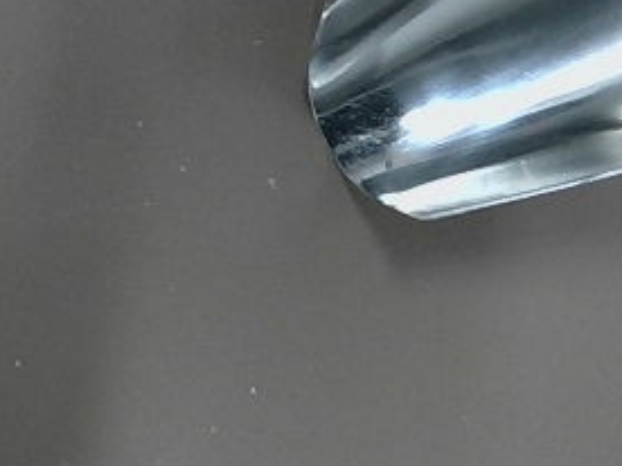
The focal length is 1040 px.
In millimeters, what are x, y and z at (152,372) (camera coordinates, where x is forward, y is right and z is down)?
(309, -47, 41)

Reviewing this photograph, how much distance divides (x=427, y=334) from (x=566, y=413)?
1.92 inches

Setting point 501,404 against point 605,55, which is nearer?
point 605,55

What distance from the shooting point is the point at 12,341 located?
305mm

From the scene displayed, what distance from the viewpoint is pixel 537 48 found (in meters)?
0.295

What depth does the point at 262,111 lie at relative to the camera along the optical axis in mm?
311

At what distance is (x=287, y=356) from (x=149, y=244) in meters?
0.053

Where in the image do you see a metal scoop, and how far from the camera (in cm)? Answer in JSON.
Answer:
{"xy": [582, 12], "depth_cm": 29.4}

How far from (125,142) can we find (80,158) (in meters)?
0.014

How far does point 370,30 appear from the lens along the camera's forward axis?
0.298 meters

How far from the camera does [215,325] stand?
1.021 feet

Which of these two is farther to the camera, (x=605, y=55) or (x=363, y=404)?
(x=363, y=404)

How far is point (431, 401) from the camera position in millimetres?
318

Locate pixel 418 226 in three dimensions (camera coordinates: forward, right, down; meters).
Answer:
(0.317, 0.032, -0.002)

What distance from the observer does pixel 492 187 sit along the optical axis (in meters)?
0.299

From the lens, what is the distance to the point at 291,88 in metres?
0.312

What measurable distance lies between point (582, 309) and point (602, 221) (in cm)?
2.7
